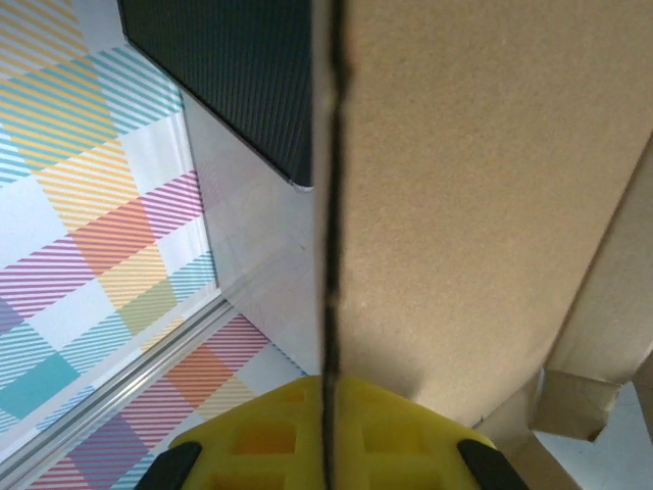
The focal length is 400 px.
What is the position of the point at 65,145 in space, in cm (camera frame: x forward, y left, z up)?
(38.0, 24.5, 9.7)

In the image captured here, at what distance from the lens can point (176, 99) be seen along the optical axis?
44.2 cm

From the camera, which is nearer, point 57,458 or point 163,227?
point 163,227

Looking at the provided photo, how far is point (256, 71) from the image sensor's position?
0.230 meters

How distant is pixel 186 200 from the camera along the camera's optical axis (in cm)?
55.2

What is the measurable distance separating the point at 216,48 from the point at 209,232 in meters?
0.396

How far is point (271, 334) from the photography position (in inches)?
26.93

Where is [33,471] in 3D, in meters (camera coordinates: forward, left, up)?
(0.593, 0.430, -0.335)

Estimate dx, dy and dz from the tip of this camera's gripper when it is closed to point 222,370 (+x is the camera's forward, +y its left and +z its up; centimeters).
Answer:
(63.2, 18.1, -18.9)

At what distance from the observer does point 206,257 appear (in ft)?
2.202

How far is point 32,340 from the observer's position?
0.490 metres

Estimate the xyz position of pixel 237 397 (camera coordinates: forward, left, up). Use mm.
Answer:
(697, 147, -264)

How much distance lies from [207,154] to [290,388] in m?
0.432

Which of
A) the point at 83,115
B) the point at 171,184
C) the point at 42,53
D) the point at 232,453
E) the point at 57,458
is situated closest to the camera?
the point at 232,453

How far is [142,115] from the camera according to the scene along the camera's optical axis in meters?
0.423

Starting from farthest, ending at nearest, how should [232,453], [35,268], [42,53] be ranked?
1. [35,268]
2. [42,53]
3. [232,453]

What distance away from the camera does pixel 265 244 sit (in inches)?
19.80

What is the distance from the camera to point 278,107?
23.6cm

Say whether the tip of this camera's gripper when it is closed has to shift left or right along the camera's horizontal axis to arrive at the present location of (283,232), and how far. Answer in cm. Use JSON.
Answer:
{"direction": "left", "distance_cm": 4.5}

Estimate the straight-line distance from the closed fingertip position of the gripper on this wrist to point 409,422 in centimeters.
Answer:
2.7

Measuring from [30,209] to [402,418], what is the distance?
44.5 centimetres

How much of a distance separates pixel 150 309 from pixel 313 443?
0.641 metres

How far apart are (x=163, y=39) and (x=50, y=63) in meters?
0.129

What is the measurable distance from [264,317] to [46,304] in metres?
0.304

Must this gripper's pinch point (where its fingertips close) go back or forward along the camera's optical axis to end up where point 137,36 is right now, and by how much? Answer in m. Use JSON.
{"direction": "forward", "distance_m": 0.206}

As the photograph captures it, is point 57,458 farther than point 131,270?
Yes

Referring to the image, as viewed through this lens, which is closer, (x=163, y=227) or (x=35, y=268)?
(x=35, y=268)
